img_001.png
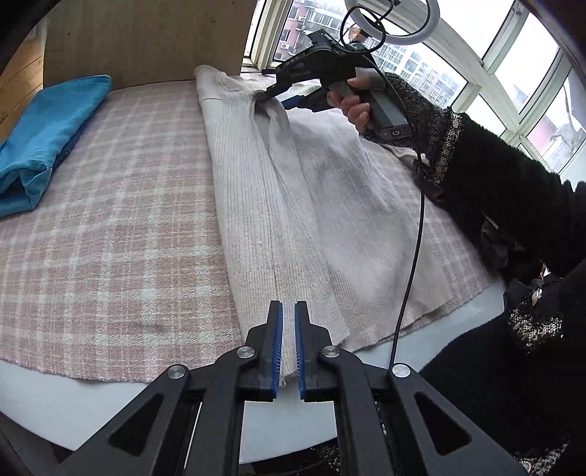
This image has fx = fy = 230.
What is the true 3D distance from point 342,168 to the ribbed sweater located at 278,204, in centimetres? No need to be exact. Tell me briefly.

Just about 14 cm.

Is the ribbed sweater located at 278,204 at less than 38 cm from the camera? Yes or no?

Yes

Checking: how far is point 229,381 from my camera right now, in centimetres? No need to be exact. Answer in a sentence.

Point 229,381 sits about 6 cm away.

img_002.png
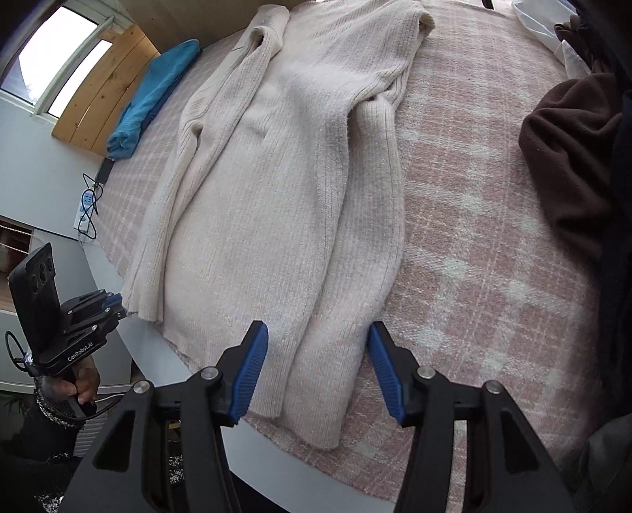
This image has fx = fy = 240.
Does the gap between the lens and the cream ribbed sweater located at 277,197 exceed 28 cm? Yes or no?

No

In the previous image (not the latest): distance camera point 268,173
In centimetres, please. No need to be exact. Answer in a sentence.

Its depth is about 23 cm.

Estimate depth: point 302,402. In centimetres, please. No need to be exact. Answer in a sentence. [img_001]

That's 16 cm.

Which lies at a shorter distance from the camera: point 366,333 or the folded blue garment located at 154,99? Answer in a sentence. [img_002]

Point 366,333 is closer to the camera.

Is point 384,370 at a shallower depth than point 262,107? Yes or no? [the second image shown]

Yes

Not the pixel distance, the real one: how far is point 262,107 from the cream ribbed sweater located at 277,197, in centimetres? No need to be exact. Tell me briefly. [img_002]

Around 10 cm, point to point.

